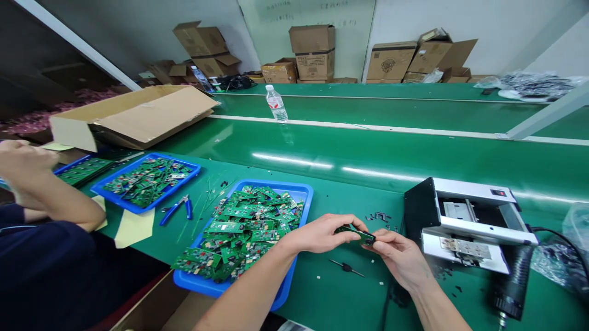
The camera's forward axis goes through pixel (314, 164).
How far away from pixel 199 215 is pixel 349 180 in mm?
501

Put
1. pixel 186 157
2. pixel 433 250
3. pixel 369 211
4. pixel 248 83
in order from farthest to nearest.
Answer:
1. pixel 248 83
2. pixel 186 157
3. pixel 369 211
4. pixel 433 250

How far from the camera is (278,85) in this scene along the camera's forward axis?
1.275 metres

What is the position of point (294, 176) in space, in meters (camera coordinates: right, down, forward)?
(-0.070, 0.055, 0.511)

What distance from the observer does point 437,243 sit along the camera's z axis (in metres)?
0.280

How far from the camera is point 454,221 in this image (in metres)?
0.243

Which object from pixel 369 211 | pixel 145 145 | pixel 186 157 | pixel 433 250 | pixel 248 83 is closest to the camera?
pixel 433 250

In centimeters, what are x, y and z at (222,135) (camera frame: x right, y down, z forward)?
(-67.8, -28.7, 106.2)

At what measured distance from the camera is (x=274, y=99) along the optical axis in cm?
70.4

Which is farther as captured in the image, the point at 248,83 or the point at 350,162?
the point at 248,83

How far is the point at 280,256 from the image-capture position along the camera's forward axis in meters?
0.242

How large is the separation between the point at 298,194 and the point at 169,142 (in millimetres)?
939

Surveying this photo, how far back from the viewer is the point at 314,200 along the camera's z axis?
0.448 meters

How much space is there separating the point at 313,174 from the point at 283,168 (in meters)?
0.124

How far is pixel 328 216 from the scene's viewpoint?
28.1 cm

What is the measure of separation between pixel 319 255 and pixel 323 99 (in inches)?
40.22

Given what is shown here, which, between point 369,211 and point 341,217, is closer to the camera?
point 341,217

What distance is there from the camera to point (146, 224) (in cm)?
45.6

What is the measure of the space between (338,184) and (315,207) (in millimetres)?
122

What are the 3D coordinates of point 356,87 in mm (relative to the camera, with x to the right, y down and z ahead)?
(325, -798, 1119)

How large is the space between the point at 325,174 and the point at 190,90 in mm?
957

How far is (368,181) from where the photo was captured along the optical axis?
49.2cm

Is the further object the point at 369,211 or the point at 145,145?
the point at 145,145
